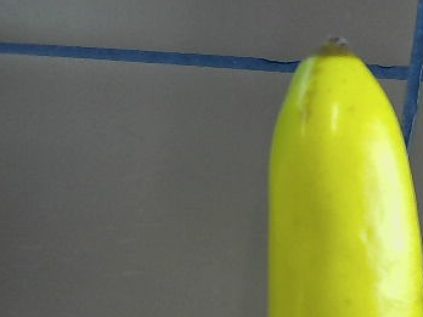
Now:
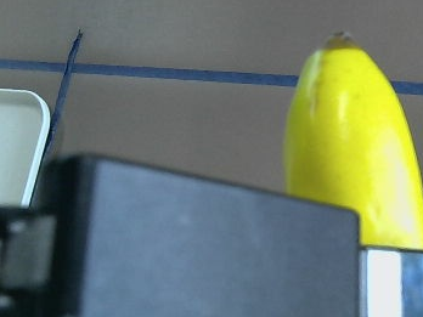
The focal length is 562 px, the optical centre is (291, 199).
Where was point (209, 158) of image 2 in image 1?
[112, 144]
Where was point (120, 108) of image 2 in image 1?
[16, 90]
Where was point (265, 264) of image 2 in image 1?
moved
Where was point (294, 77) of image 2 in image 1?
[203, 56]
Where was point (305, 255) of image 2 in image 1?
moved
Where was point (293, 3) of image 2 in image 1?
out of view
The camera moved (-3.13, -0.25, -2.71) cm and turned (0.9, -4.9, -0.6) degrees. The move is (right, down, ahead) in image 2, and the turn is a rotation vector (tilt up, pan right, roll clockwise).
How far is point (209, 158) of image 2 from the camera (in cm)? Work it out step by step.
Match in image 1: (112, 144)
Lens distortion: small
Corrected for the turn = (112, 144) rotated by (-0.9, 4.9, 0.6) degrees = (164, 152)
Shift in x = 164 − 209 = -45 px
Pixels from centre = 164 − 291 = -127 px
Depth = (focal length × move right − pixels from centre × move ahead) / shift = (562 × (-3.13) − (-127) × (-2.71)) / (-45) = (-1759.06 − 344.17) / (-45) = -2103.23 / (-45) = 46.7 cm
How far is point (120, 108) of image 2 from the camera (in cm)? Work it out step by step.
Match in image 1: (16, 90)
Lens distortion: small
Corrected for the turn = (16, 90) rotated by (-0.9, 4.9, 0.6) degrees = (75, 100)
Shift in x = 75 − 120 = -45 px
Pixels from centre = 75 − 291 = -216 px
Depth = (focal length × move right − pixels from centre × move ahead) / shift = (562 × (-3.13) − (-216) × (-2.71)) / (-45) = (-1759.06 − 585.36) / (-45) = -2344.42 / (-45) = 52.1 cm
